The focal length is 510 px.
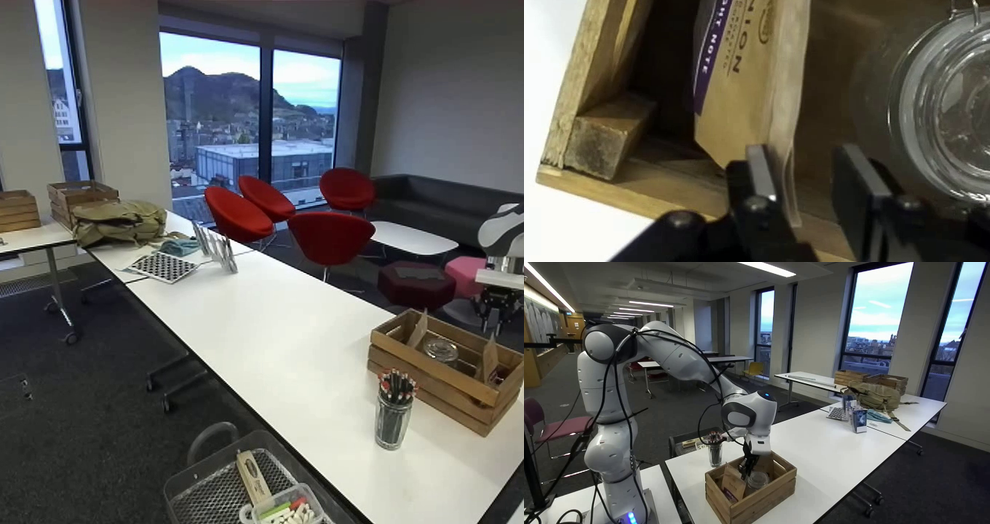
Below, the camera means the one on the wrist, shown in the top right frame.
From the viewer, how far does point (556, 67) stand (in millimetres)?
341

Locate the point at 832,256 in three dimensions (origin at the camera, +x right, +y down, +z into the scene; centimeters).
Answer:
(3.2, 5.4, 22.9)

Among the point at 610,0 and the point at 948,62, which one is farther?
the point at 948,62

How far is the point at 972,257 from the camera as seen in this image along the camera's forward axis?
0.339 ft

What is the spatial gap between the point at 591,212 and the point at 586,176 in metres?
0.159

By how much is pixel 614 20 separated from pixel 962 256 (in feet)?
0.575

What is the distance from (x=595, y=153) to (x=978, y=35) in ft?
0.608

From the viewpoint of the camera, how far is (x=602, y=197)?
0.216 meters

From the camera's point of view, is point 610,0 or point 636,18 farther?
point 636,18

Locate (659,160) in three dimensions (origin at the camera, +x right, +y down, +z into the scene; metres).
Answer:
(-0.053, 0.016, 0.276)

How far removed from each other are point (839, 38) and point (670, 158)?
0.465 ft

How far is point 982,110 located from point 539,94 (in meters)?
0.272

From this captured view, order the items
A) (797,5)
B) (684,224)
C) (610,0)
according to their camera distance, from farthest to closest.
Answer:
(610,0), (797,5), (684,224)

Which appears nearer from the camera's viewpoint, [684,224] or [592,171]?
[684,224]

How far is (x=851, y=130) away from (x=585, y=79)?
0.667 feet

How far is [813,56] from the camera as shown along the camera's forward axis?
34.8 cm

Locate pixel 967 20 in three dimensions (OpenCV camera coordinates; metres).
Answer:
(0.100, -0.053, 0.259)

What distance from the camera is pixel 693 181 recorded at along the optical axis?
26.2cm

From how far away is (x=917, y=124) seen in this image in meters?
0.259

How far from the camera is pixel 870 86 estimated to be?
32.3 cm

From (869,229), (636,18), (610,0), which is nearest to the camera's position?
(869,229)

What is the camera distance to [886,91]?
0.929 feet

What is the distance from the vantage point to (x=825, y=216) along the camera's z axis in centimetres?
28.6
